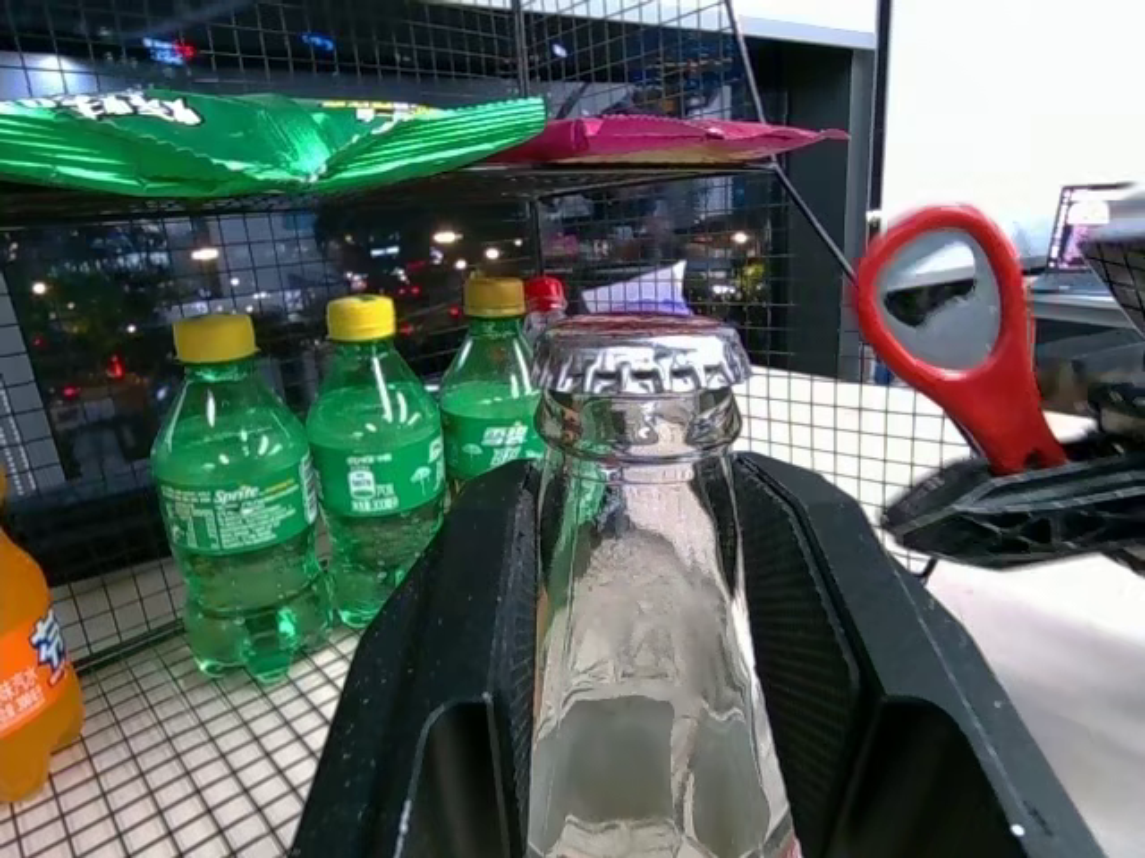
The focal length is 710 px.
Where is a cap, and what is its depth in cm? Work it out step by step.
Position in the image: (627, 353)
Opposite edges: (535, 354), (745, 354)
Size in the image = 745 - 535 = 210 px
Actual size ~ 2.6 cm
Depth = focal length * actual size / size in the image = 710 * 2.6 / 210 = 8.8 cm
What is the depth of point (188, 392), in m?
0.285
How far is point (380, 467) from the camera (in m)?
0.313
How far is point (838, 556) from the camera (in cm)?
7.0
